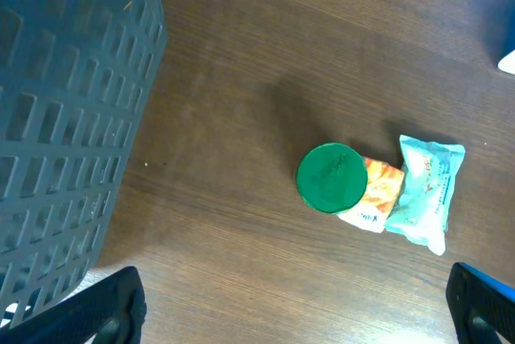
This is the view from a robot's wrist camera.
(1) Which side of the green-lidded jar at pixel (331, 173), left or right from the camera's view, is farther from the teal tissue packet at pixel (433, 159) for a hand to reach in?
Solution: Left
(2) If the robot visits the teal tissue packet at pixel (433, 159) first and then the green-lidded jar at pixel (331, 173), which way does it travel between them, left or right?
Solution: Left
